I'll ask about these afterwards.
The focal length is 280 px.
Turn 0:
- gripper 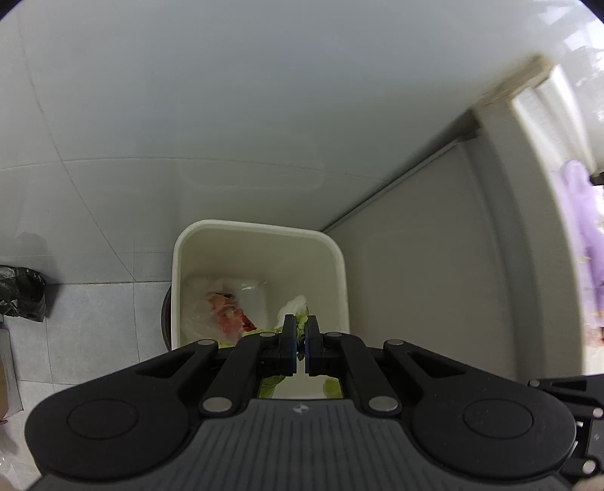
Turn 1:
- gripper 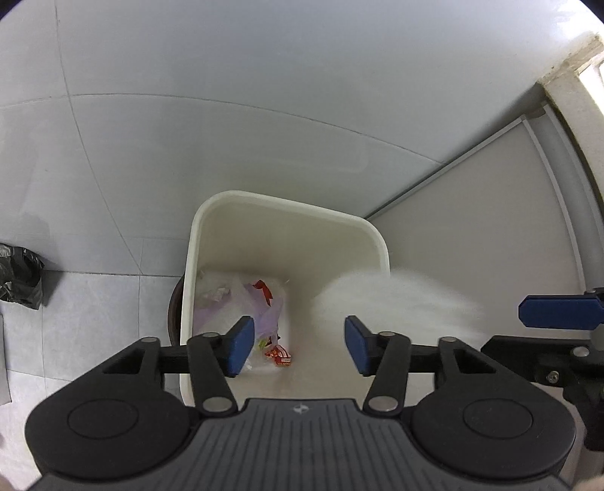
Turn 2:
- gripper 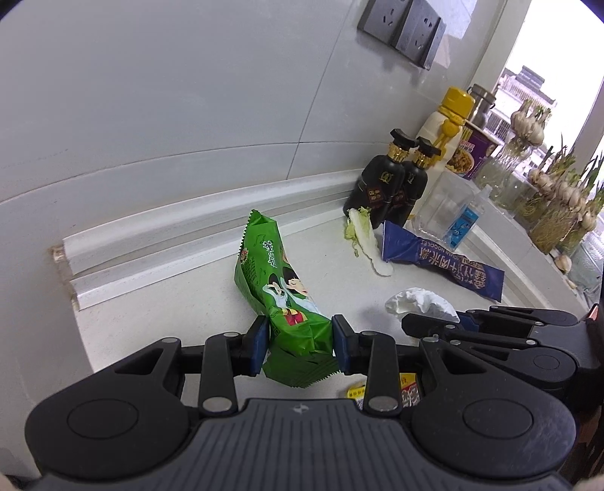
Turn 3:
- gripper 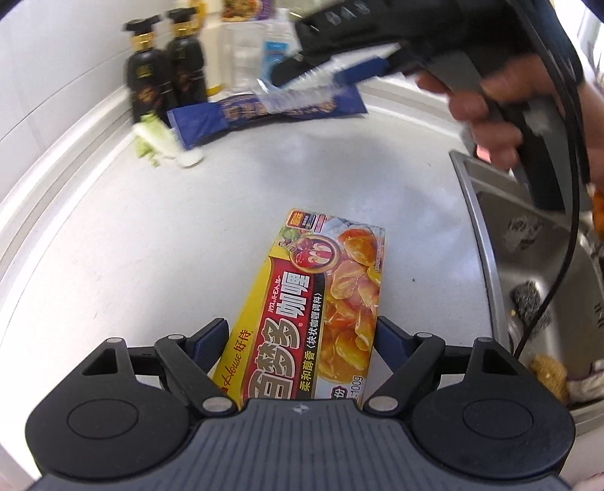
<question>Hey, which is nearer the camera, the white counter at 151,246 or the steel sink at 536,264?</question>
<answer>the white counter</answer>
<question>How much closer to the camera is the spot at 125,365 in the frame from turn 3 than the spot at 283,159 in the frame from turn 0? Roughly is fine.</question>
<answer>17 cm</answer>
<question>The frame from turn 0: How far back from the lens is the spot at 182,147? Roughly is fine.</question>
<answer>19 cm</answer>
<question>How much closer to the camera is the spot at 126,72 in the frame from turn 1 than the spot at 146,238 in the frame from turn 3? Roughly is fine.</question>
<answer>8 cm</answer>
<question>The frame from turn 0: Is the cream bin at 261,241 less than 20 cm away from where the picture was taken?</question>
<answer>no</answer>
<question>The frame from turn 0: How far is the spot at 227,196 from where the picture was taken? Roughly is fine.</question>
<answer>28 cm</answer>
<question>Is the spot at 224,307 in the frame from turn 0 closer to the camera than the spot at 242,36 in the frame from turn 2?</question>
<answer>no</answer>
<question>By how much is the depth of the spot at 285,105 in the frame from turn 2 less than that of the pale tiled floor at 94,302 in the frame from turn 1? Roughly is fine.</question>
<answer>27 cm</answer>
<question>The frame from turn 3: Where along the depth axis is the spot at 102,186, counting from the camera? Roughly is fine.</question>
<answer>23 cm</answer>
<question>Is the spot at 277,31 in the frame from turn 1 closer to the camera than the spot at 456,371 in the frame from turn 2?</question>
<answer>no</answer>
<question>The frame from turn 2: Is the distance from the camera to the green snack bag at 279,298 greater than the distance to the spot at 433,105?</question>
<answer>no</answer>
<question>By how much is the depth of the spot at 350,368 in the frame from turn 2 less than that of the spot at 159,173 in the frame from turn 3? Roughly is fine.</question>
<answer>15 cm</answer>
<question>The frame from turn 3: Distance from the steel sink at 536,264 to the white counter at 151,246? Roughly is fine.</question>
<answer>60 cm</answer>
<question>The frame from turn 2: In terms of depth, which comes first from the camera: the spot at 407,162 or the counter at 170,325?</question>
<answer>the counter at 170,325</answer>
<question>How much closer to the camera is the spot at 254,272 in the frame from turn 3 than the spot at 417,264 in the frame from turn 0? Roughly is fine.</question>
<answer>7 cm</answer>
